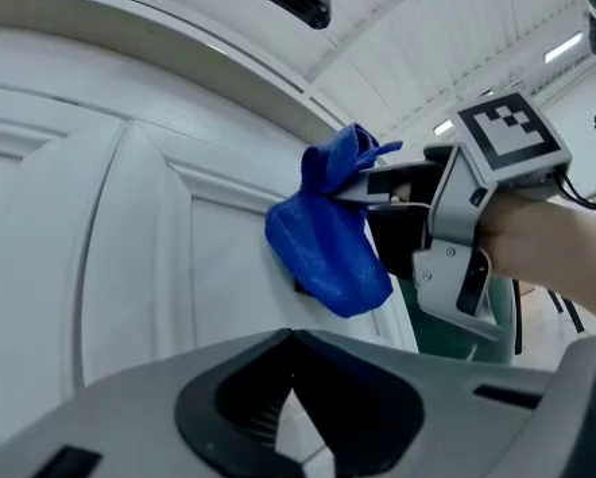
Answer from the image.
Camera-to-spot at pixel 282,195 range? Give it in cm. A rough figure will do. Looking through the camera, the spot at pixel 282,195 is about 19 centimeters away.
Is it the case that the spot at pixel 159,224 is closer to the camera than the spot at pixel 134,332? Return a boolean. false
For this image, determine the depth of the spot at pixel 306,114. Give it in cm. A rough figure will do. In this image, the depth of the spot at pixel 306,114 is roughly 26 centimeters.
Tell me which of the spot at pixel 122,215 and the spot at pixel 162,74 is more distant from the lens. Seen from the camera, of the spot at pixel 122,215 and the spot at pixel 162,74 the further one is the spot at pixel 162,74.
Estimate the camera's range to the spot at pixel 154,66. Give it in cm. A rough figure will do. The image puts the spot at pixel 154,66 at a depth of 14 centimeters.
